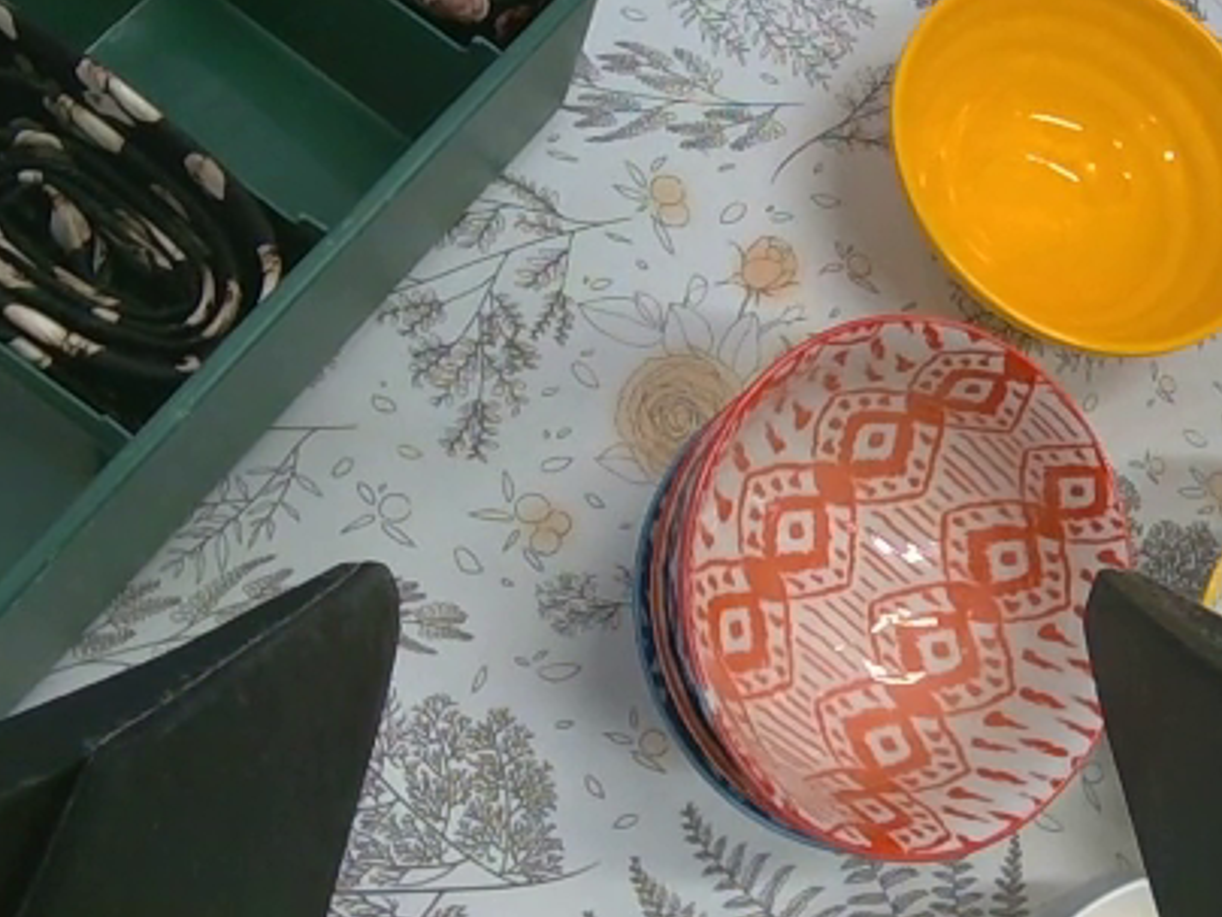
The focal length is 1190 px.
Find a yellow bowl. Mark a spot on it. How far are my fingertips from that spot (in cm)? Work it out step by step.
Where the fingertips would meet: at (739, 596), depth ≈ 14.9 cm
Yellow bowl: at (1087, 146), depth ≈ 38.1 cm
Forward = object depth − fingertip depth = 38.1 − 14.9 = 23.2 cm
Right of the fingertips ≈ 11.0 cm
Down from the fingertips ≈ -11.7 cm
Straight-line distance = √(forward² + right² + down²) = √(23.2² + 11.0² + (-11.7)²) = 28.2 cm
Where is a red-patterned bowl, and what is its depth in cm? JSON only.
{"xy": [905, 509], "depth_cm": 30.6}
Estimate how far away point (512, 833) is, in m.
0.307
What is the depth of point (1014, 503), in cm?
29.9
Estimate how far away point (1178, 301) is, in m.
0.359
